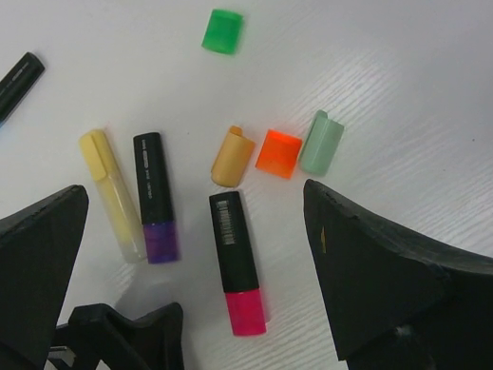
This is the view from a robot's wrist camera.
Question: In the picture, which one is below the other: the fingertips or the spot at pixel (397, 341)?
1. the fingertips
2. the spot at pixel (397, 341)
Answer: 2. the spot at pixel (397, 341)

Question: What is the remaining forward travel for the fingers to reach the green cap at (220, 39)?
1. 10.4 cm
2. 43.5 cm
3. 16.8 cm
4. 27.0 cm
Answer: 3. 16.8 cm

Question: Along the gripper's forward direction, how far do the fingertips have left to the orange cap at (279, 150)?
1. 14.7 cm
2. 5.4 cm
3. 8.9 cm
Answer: 3. 8.9 cm

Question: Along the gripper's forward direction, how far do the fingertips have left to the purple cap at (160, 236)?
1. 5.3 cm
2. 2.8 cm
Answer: 1. 5.3 cm

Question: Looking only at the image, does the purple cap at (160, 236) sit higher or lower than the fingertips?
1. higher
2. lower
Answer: 2. lower

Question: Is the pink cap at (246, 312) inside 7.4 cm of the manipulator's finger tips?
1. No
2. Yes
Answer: 1. No

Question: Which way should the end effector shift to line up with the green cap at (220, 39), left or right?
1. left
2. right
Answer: 2. right

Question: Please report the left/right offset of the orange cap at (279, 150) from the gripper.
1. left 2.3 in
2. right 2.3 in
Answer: 2. right 2.3 in

